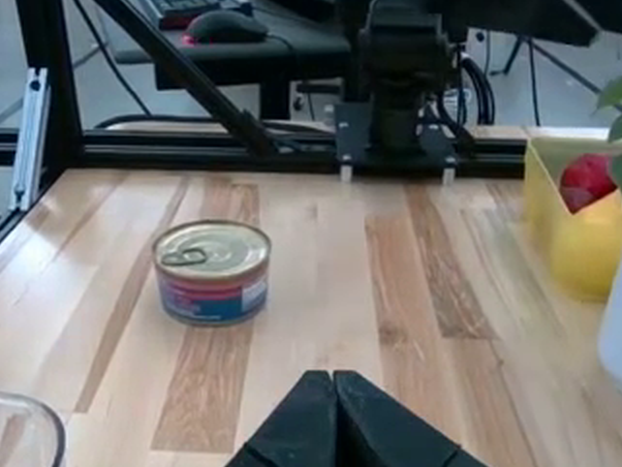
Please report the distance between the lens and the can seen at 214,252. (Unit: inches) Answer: 17.8in
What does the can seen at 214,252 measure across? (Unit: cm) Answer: 7.6cm
